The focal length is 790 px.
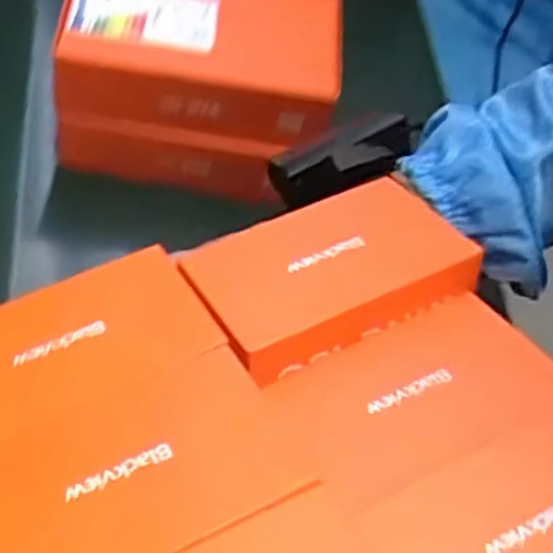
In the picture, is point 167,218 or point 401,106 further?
point 401,106

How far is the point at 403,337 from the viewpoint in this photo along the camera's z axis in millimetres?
293

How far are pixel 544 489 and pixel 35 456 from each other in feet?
0.49

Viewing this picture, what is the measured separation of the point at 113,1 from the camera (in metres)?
0.54

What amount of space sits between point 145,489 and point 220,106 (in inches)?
13.79

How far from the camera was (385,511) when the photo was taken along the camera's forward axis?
238mm

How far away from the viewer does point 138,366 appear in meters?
0.25

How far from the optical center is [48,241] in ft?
1.86

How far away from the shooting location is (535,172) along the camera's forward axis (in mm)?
359

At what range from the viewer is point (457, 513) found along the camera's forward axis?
239 mm

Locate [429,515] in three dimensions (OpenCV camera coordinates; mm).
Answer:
(43, 69, 239)

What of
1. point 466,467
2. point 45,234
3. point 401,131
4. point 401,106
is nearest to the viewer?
point 466,467

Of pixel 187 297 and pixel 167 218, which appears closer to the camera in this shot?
pixel 187 297

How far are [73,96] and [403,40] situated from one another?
57.1cm

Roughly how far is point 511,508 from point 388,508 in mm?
35

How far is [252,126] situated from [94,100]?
0.11 m

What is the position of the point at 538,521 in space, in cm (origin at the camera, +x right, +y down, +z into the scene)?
(7.2, 6.9, 23.8)

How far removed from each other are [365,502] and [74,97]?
1.211 feet

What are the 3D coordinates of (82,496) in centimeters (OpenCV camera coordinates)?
(-5.4, 6.1, 21.3)

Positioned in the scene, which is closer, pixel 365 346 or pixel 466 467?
pixel 466 467

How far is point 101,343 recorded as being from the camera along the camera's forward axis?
0.826ft

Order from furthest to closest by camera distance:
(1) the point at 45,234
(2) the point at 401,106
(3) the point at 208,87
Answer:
(2) the point at 401,106 > (1) the point at 45,234 > (3) the point at 208,87

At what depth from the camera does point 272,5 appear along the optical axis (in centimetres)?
55.4
